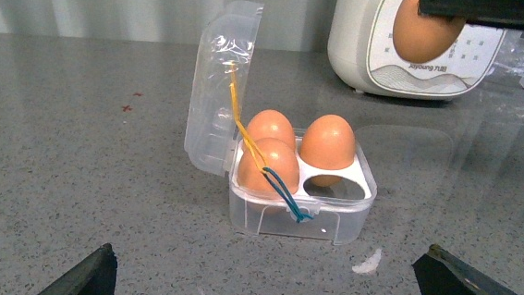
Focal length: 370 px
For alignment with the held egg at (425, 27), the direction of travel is right.
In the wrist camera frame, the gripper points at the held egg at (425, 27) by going up.
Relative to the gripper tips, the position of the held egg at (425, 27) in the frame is higher.
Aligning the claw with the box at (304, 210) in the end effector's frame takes 1.4 in to the right and 2.4 in down.
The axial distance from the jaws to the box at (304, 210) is 4.4 in.
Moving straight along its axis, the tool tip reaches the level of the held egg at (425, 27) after 5.0 in.
